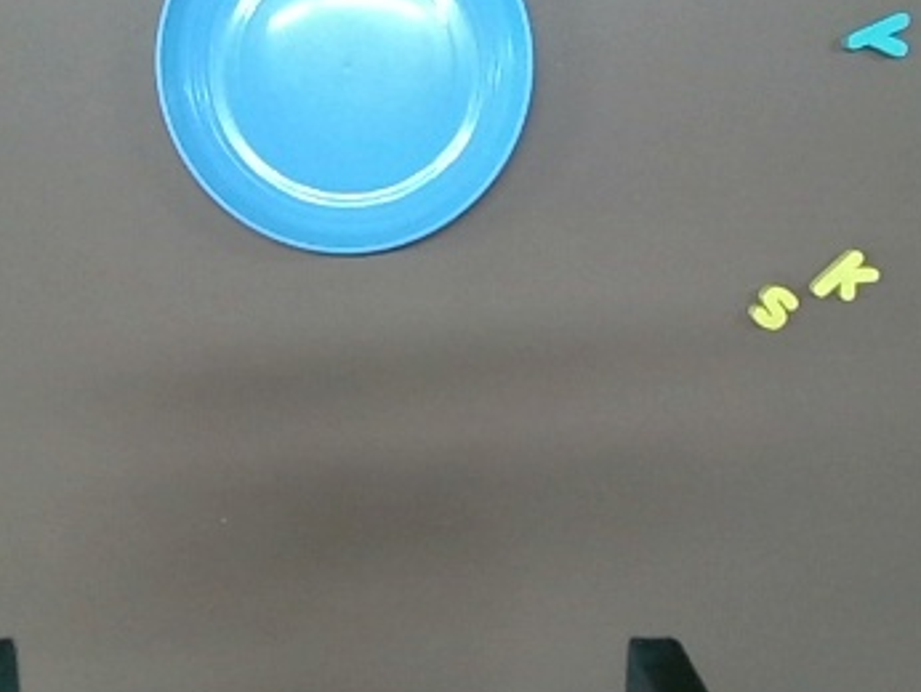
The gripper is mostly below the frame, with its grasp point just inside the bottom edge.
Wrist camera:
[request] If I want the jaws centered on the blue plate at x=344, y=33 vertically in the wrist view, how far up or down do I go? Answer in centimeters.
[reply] up 15.6 centimeters
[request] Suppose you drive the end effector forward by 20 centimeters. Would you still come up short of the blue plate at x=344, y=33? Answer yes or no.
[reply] yes
